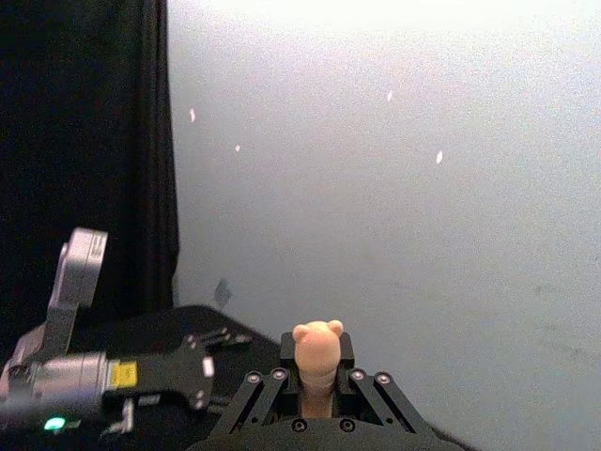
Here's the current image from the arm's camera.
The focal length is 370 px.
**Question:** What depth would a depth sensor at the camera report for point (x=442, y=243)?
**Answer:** 18.9 inches

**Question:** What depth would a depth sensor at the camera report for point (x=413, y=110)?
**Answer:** 19.4 inches

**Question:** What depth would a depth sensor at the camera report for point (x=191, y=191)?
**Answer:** 35.7 inches

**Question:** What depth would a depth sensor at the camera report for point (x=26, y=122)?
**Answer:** 30.8 inches

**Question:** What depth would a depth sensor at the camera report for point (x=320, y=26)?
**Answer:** 23.4 inches

